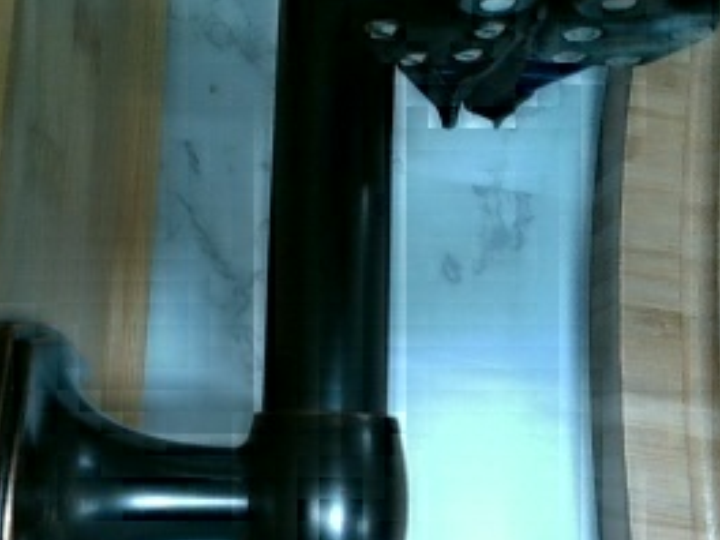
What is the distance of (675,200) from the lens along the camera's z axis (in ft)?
0.74

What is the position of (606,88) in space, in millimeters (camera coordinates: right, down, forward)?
(68, -50, 238)

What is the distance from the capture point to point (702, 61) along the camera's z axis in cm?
22.9

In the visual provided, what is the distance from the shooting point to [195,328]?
22.1cm

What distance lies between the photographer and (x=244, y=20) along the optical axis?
0.23m

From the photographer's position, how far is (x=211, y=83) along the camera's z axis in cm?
23.1

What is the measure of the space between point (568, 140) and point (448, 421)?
8.3 cm

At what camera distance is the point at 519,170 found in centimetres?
23.4

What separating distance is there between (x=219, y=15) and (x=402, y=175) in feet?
0.23

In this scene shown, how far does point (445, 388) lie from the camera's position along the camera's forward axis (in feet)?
0.73

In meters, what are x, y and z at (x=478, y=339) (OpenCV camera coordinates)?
(0.031, 0.018, 0.226)

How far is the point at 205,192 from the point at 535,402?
0.10 m

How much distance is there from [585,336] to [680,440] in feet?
0.11

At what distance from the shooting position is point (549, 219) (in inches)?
9.13

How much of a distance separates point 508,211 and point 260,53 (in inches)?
3.21

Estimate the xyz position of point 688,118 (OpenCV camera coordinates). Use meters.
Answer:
(0.085, -0.039, 0.227)

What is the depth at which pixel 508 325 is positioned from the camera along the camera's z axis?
0.23m

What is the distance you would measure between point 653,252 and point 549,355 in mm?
37
